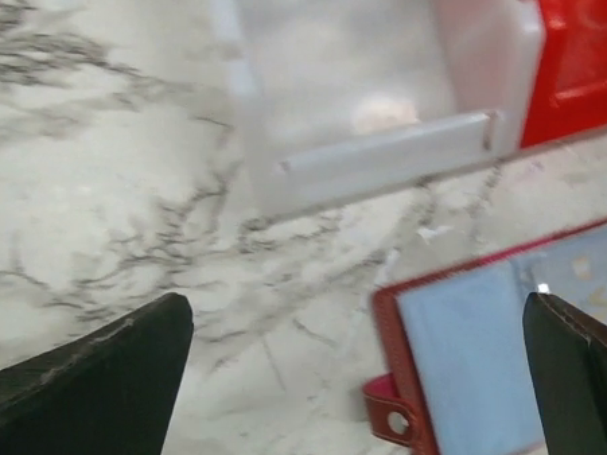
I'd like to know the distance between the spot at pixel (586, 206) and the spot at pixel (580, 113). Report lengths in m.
0.062 m
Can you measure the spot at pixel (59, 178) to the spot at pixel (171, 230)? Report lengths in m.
0.053 m
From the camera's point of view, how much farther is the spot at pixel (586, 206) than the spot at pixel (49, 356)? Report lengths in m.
0.187 m
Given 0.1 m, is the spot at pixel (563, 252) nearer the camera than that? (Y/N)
N
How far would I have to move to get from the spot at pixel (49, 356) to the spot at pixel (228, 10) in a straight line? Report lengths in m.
0.137 m
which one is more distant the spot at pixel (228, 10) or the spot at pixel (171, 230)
The spot at pixel (171, 230)
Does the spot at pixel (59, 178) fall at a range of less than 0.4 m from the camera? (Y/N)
Y
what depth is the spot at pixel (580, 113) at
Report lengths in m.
0.253 m
